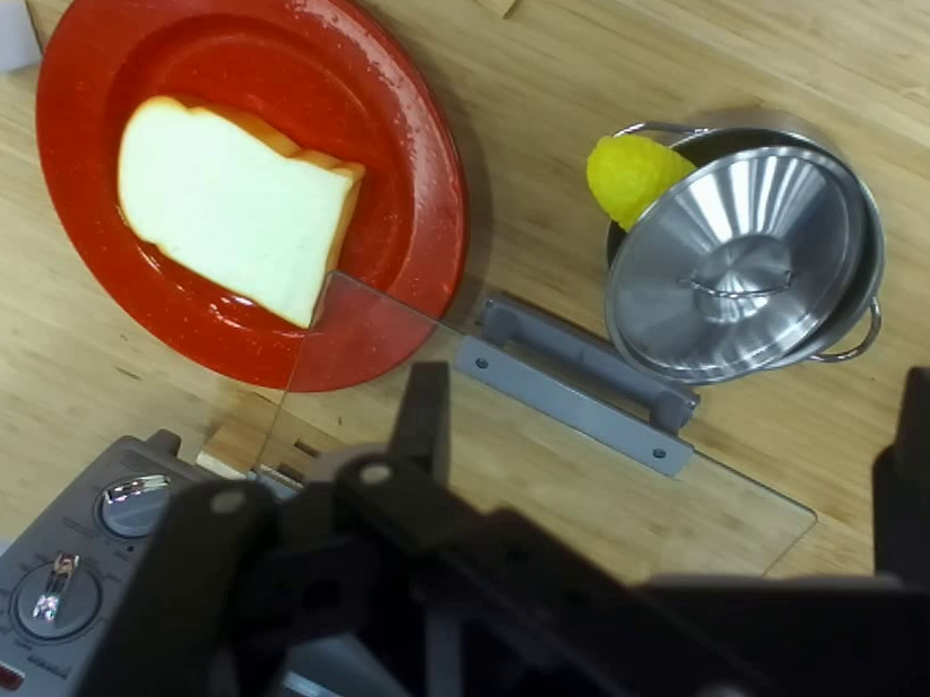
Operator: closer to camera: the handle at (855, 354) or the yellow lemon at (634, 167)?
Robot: the yellow lemon
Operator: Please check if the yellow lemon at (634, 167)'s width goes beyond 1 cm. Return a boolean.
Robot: true
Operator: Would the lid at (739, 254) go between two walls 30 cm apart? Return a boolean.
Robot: true
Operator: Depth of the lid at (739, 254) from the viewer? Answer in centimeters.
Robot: 35 cm
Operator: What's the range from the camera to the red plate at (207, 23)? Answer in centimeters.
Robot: 44 cm
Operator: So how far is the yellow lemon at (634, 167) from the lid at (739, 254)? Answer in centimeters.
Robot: 6 cm
